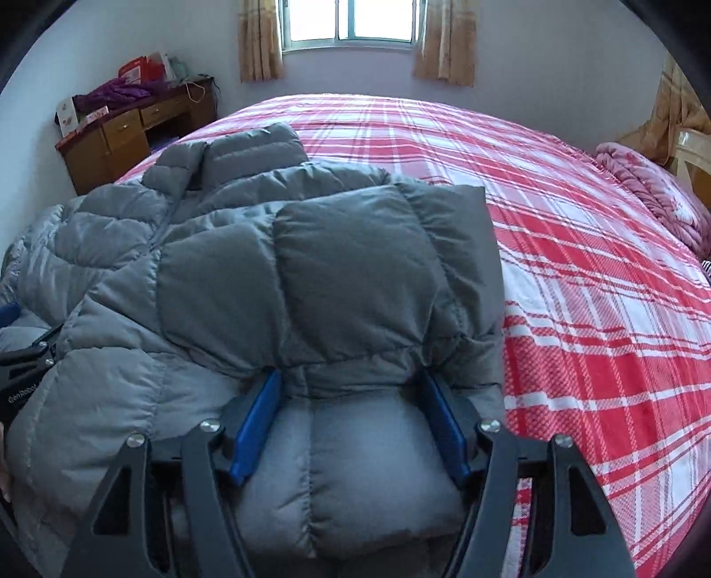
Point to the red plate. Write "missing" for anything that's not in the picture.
missing
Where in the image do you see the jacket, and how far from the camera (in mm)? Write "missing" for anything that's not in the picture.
(221,266), 118 mm
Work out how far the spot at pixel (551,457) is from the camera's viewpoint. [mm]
~54 mm
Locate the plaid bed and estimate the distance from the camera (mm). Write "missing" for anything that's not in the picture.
(577,266), 178 mm
